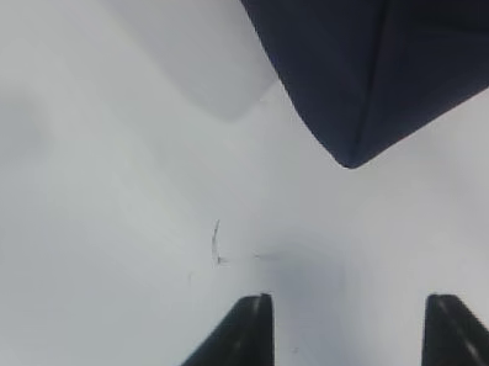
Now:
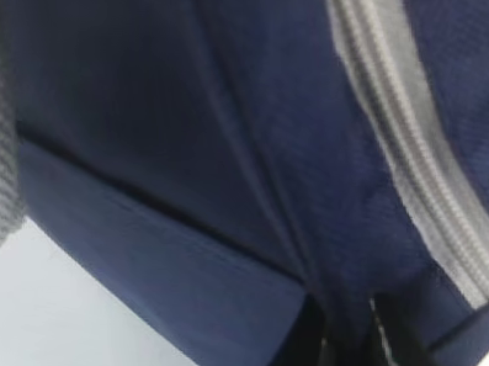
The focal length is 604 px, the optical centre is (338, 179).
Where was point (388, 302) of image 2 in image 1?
on the gripper
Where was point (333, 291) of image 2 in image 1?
moved
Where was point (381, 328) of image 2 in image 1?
on the gripper
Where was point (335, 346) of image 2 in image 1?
on the gripper
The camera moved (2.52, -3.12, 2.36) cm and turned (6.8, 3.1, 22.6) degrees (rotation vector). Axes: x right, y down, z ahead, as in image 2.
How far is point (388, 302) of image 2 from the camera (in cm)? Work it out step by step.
In image 1: it moves with the camera, so can't triangulate
Estimated depth ≈ 11.3 cm
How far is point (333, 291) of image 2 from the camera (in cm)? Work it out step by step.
In image 1: it moved, so can't triangulate
Estimated depth ≈ 11.0 cm
